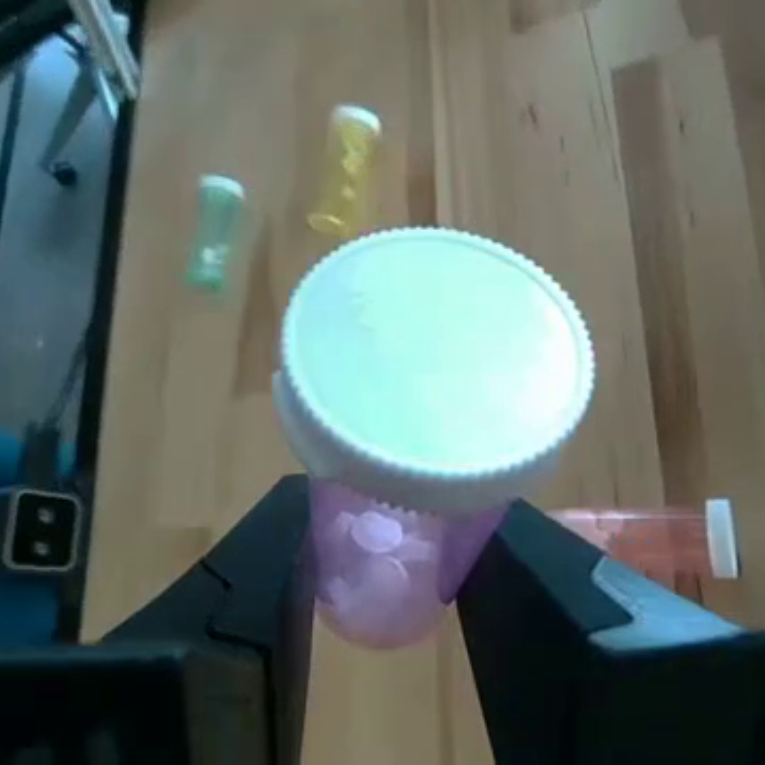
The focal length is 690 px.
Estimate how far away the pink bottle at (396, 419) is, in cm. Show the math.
Actual span: about 2.4 cm
Opposite edges: (283, 339), (510, 501)
Span in the image = sqrt((510 - 283)^2 + (501 - 339)^2) = 279 px
Distance from the camera = focal length * actual span / span in the image = 690 * 2.4 / 279 = 5.9 cm
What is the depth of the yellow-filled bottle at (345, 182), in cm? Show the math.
Actual span: about 6.8 cm
Opposite edges: (333, 235), (362, 109)
Span in the image = sqrt((362 - 333)^2 + (235 - 109)^2) = 129 px
Distance from the camera = focal length * actual span / span in the image = 690 * 6.8 / 129 = 36.4 cm
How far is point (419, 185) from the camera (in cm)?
35.6
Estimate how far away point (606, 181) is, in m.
0.30
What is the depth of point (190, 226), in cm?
43.6
